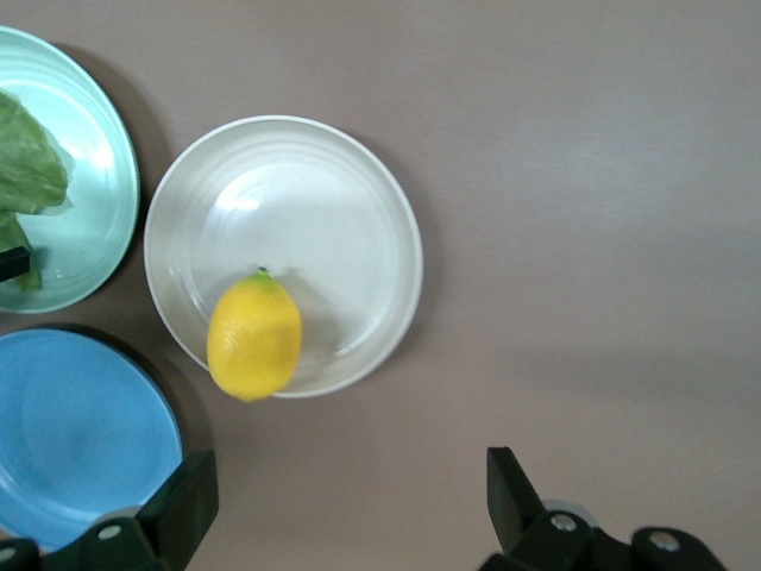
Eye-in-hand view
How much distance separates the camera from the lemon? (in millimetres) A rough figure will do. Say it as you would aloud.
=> two hundred ninety-five millimetres
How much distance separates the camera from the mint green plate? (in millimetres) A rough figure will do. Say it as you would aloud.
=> three hundred fifty millimetres
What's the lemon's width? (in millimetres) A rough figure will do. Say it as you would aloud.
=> seventy millimetres
